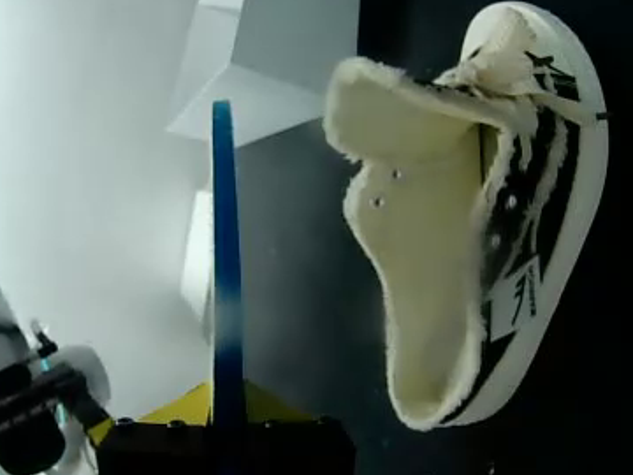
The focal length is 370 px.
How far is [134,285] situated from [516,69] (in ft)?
5.099

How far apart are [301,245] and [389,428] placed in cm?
23.8

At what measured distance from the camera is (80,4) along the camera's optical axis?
3.657 ft

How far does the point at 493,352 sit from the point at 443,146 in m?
0.109

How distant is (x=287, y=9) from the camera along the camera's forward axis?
344mm

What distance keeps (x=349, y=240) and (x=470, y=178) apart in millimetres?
174

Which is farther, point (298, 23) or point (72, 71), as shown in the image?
point (72, 71)

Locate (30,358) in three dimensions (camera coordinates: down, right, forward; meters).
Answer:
(0.102, -0.233, 0.231)

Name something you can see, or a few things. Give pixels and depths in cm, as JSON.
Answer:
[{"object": "insole", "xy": [224, 365], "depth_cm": 9.5}, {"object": "shoe", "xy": [489, 222], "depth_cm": 13.3}]

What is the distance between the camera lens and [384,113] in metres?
0.172

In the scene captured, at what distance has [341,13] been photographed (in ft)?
1.248

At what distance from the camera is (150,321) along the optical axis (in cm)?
146.0

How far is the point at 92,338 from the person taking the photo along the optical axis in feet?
4.354

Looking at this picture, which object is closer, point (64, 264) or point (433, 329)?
point (433, 329)

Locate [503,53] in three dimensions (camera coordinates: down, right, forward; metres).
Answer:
(-0.082, 0.091, 0.140)

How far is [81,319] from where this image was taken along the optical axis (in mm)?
1300

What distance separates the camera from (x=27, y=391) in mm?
192

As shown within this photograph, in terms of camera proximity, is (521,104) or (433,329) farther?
(433,329)
